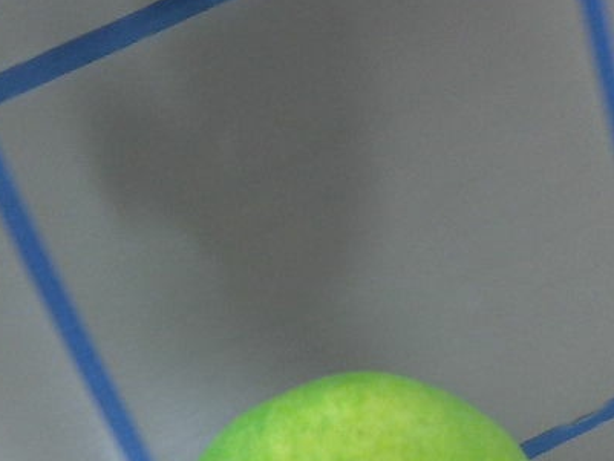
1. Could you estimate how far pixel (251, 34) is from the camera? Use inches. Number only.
10.8
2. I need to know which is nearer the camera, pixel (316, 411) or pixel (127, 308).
pixel (316, 411)
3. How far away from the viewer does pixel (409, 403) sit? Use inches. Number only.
5.8
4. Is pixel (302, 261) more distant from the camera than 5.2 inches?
Yes
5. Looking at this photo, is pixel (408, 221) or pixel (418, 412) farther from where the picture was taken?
pixel (408, 221)
